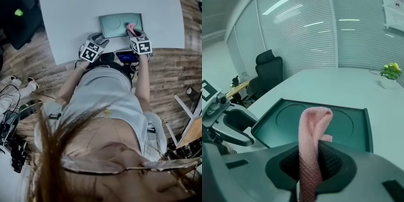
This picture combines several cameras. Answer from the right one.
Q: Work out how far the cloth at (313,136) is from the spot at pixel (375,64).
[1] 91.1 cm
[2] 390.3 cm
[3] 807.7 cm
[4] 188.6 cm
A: 1
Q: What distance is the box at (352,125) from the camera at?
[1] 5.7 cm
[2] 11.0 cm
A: 2
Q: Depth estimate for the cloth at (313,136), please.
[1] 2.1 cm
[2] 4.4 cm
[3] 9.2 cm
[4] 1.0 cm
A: 3
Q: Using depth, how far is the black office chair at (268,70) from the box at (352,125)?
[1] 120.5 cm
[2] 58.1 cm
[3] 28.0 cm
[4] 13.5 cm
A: 1
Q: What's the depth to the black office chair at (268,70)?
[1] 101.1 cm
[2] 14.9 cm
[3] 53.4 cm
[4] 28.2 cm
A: 1
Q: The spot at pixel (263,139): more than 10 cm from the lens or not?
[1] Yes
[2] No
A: 1
